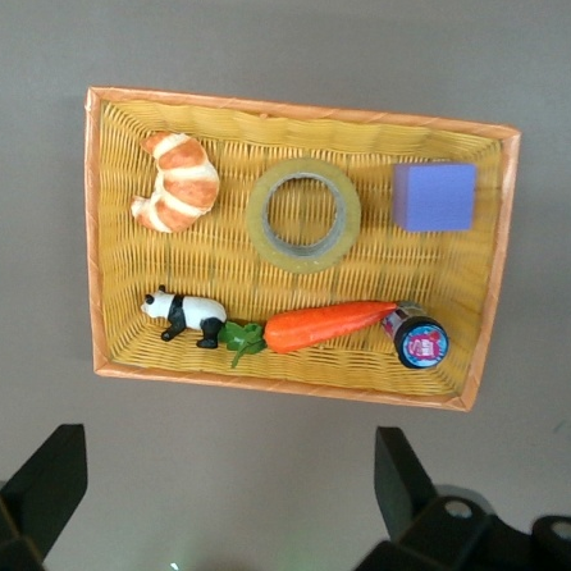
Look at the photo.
Between the basket @ (450, 270) and the croissant @ (187, 183), the object the gripper's fingertips would have to travel a shorter distance to reach is the croissant.
In the photo, the basket @ (450, 270) appears, relative to the tape @ (296, 257), more to the right.
